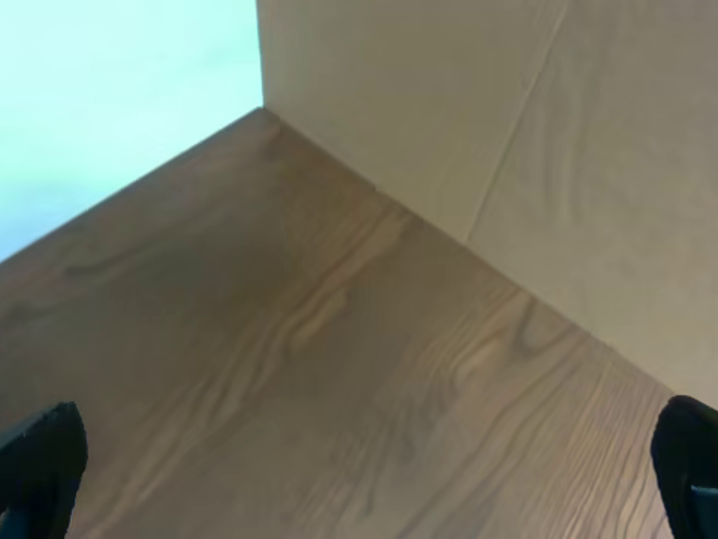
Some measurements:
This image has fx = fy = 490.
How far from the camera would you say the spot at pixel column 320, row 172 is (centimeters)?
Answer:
75.2
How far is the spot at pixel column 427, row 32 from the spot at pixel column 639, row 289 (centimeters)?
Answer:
37.1
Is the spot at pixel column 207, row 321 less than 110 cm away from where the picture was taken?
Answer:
Yes
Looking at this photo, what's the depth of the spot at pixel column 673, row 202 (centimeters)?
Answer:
45.3
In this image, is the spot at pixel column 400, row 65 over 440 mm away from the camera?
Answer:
Yes
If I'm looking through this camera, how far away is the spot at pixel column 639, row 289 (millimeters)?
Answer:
539
